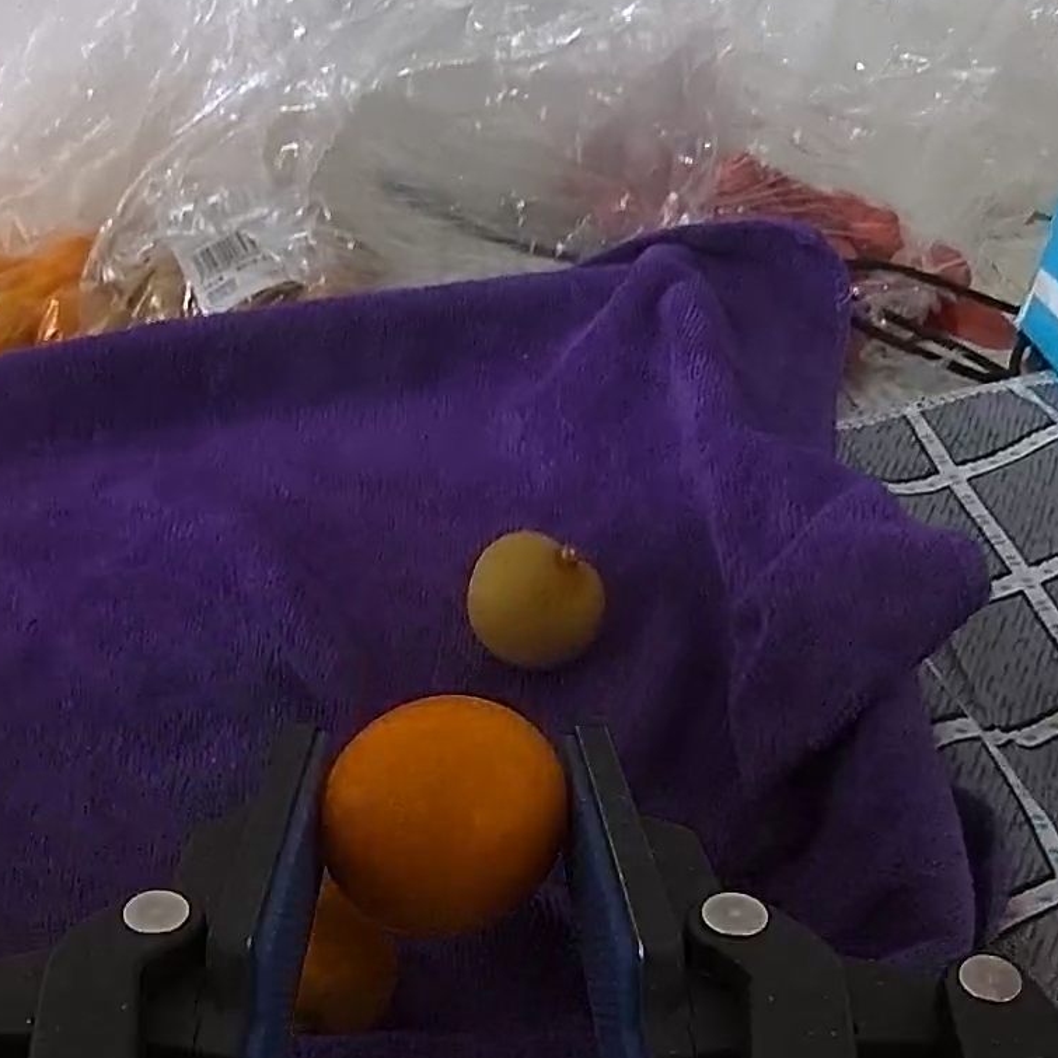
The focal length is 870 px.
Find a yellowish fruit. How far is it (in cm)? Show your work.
Pixel: (534, 592)
Endpoints: (473, 572), (596, 633)
Size in pixels = √((596 - 473)² + (633 - 572)²) = 137 px
Real size ≈ 2.7 cm
Distance = focal length · real size / size in pixels = 870 · 2.7 / 137 = 17.1 cm
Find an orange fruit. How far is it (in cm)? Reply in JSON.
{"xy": [447, 800], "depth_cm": 9.7}
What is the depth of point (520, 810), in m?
0.098
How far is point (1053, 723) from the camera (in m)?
0.149
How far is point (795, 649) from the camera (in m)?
0.136
